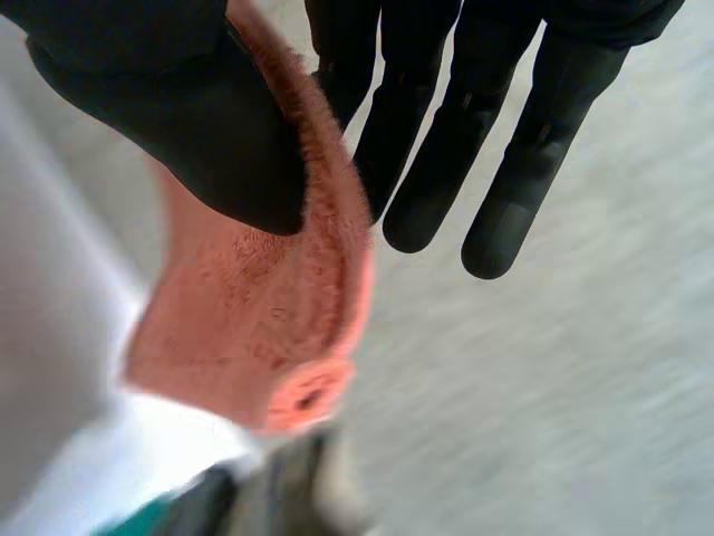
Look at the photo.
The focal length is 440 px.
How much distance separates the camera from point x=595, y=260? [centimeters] about 58.5 cm
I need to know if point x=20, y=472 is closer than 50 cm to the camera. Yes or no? yes
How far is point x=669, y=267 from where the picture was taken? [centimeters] about 58.4 cm
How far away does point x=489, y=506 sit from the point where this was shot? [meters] about 0.610 m
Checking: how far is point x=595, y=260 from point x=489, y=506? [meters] about 0.369 m
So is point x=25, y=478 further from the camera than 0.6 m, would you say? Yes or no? no
